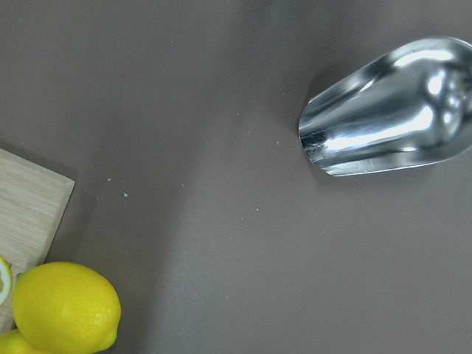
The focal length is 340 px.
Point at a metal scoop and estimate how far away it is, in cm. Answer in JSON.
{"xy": [391, 125], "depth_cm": 27.9}
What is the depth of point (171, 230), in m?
0.310
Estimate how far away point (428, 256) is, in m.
0.318
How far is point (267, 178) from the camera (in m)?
0.307
